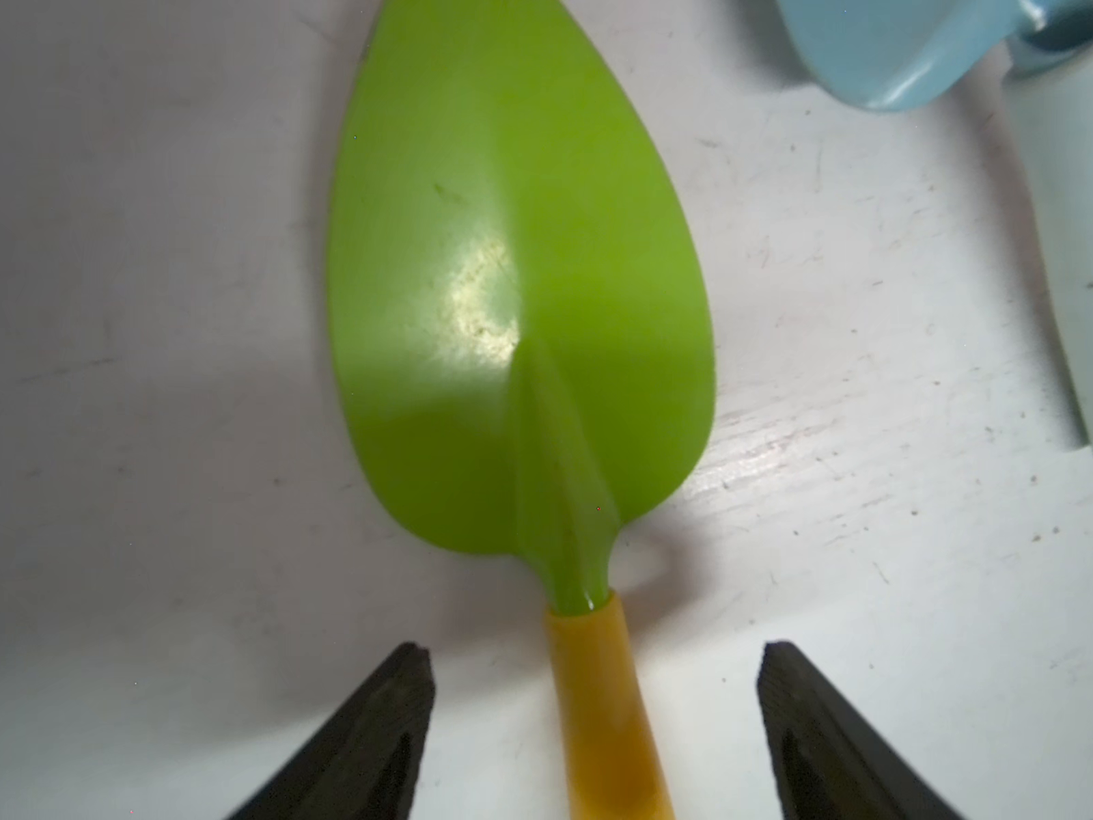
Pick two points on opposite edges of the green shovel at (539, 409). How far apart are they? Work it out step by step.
Actual size ≈ 7.1 cm
Opposite edges: (343, 409), (714, 409)
Apparent size = 714 - 343 = 371 px
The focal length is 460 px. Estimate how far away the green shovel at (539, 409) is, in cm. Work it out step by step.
Distance = focal length · actual size / apparent size = 460 · 7.1 / 371 = 8.8 cm
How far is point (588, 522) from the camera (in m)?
0.093
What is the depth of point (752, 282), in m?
0.097
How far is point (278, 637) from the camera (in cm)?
10.0
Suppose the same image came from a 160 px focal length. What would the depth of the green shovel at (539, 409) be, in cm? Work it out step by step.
Distance = focal length · actual size / apparent size = 160 · 7.1 / 371 = 3.1 cm
